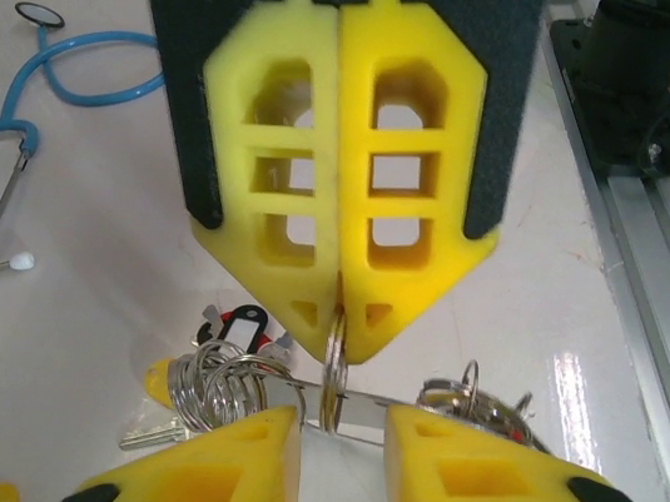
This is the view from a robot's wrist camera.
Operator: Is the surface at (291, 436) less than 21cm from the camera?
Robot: Yep.
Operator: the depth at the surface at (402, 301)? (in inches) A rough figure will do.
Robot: The z-distance from the camera to the surface at (402, 301) is 3in.
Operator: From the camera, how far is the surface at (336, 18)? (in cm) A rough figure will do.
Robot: In camera coordinates, the surface at (336, 18) has a depth of 6cm.
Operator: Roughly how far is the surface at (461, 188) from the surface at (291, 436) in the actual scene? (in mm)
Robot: Measured in 3D, the distance from the surface at (461, 188) to the surface at (291, 436) is 49mm.
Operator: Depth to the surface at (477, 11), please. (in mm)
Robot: The surface at (477, 11) has a depth from the camera of 62mm.
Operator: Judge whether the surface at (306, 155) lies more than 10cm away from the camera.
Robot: Nope.
